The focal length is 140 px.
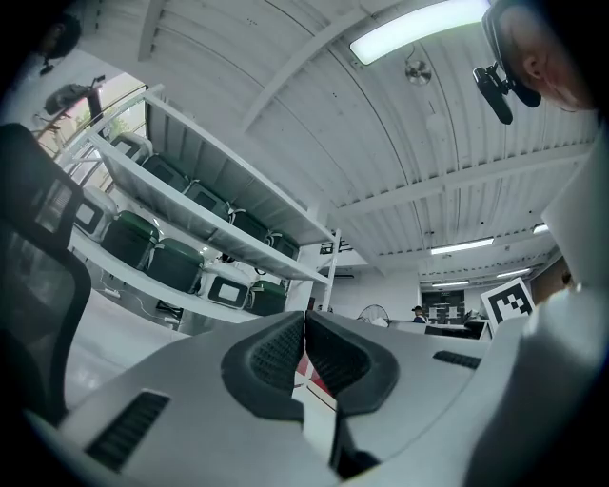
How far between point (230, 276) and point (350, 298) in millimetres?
5610

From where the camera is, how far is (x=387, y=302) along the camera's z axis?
460.8cm

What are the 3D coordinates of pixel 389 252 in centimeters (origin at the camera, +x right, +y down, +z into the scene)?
(240.6, 32.4, 386.5)

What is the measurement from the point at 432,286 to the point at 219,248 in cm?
765.1

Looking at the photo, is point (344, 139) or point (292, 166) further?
point (292, 166)

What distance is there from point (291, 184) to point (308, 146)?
61.8 cm

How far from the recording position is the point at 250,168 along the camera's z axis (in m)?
0.941

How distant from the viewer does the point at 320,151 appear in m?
1.866

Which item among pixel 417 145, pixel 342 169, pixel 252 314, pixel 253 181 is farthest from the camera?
pixel 342 169

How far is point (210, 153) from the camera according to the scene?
0.849 meters

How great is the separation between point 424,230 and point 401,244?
812mm

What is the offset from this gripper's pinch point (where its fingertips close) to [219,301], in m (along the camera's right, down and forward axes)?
(-0.563, 0.324, 0.680)

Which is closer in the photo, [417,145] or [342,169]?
[417,145]

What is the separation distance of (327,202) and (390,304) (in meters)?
4.423

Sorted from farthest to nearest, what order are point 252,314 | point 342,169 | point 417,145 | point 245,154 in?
point 342,169
point 245,154
point 417,145
point 252,314

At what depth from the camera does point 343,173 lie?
211.0cm

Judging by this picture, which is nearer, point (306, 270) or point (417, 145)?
point (306, 270)

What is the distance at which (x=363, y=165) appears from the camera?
189.7 centimetres

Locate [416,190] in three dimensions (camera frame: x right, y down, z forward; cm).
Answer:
(165.8, -77.5, 182.0)

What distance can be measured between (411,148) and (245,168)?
197.7 cm

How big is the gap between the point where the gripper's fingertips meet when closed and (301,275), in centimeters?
132.0

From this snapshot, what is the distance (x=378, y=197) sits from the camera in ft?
7.471

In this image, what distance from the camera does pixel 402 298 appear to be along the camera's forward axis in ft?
14.353

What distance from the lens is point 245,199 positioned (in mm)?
1288

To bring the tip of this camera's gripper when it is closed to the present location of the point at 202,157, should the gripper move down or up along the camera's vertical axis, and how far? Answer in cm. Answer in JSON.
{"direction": "up", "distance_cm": 71.2}

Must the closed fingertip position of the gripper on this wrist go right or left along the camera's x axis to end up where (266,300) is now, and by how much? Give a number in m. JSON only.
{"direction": "left", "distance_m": 0.315}

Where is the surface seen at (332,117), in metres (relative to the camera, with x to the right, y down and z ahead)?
(0.303, -1.491, 1.400)
